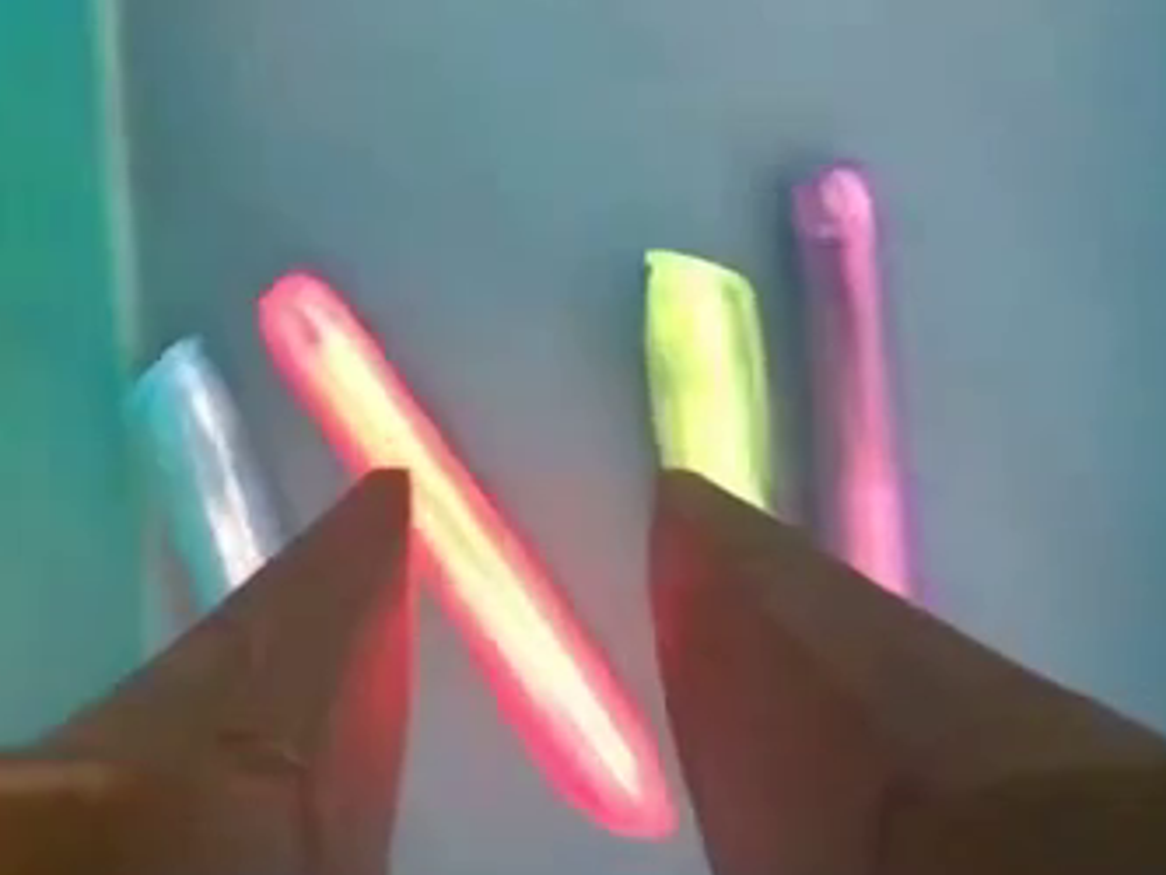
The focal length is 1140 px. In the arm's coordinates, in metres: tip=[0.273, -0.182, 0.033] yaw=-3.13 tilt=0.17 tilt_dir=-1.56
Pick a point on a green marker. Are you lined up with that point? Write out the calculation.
Green marker: at (705, 372)
Where the gripper would land: (509, 397)
Error right in the picture: about 0.026 m
Error up in the picture: about 0.005 m
Picture right, in the arm's axes = (cos(yaw), sin(yaw)) = (cos(-3.13), sin(-3.13)) = (-1.000, -0.012)
Picture up, in the arm's axes = (-sin(yaw), cos(yaw)) = (0.012, -1.000)
Move = error right * picture right + error up * picture up = 0.026 * (-1.000, -0.012) + 0.005 * (0.012, -1.000) = (-0.026, -0.005) m
New position = tip + move = (0.273, -0.182) + (-0.026, -0.005) = (0.247, -0.187) m
Length of the move = sqrt((-0.026)^2 + (-0.005)^2) = 0.026 m
Lined up (within 0.02 m)? 0.026 >= 0.02, so no
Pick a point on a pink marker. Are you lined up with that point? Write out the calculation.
Pink marker: at (463, 561)
Where the gripper would land: (509, 397)
Error right in the picture: about -0.005 m
Error up in the picture: about -0.022 m
Picture right, in the arm's axes = (cos(yaw), sin(yaw)) = (cos(-3.13), sin(-3.13)) = (-1.000, -0.012)
Picture up, in the arm's axes = (-sin(yaw), cos(yaw)) = (0.012, -1.000)
Move = error right * picture right + error up * picture up = -0.005 * (-1.000, -0.012) + (-0.022) * (0.012, -1.000) = (0.005, 0.022) m
New position = tip + move = (0.273, -0.182) + (0.005, 0.022) = (0.278, -0.160) m
Length of the move = sqrt(0.005^2 + 0.022^2) = 0.023 m
Lined up (within 0.02 m)? 0.023 >= 0.02, so no
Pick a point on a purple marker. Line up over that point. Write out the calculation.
Purple marker: at (845, 390)
Where the gripper would land: (509, 397)
Error right in the picture: about 0.044 m
Error up in the picture: about 0.002 m
Picture right, in the arm's axes = (cos(yaw), sin(yaw)) = (cos(-3.13), sin(-3.13)) = (-1.000, -0.012)
Picture up, in the arm's axes = (-sin(yaw), cos(yaw)) = (0.012, -1.000)
Move = error right * picture right + error up * picture up = 0.044 * (-1.000, -0.012) + 0.002 * (0.012, -1.000) = (-0.044, -0.003) m
New position = tip + move = (0.273, -0.182) + (-0.044, -0.003) = (0.229, -0.185) m
Length of the move = sqrt((-0.044)^2 + (-0.003)^2) = 0.044 m
Lined up to begin with (within 0.02 m)? 0.044 >= 0.02, so no
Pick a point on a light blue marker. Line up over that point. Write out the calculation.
Light blue marker: at (197, 467)
Where the gripper would land: (509, 397)
Error right in the picture: about -0.041 m
Error up in the picture: about -0.009 m
Picture right, in the arm's axes = (cos(yaw), sin(yaw)) = (cos(-3.13), sin(-3.13)) = (-1.000, -0.012)
Picture up, in the arm's axes = (-sin(yaw), cos(yaw)) = (0.012, -1.000)
Move = error right * picture right + error up * picture up = -0.041 * (-1.000, -0.012) + (-0.009) * (0.012, -1.000) = (0.041, 0.009) m
New position = tip + move = (0.273, -0.182) + (0.041, 0.009) = (0.314, -0.173) m
Length of the move = sqrt(0.041^2 + 0.009^2) = 0.042 m
Lined up to begin with (within 0.02 m)? 0.042 >= 0.02, so no
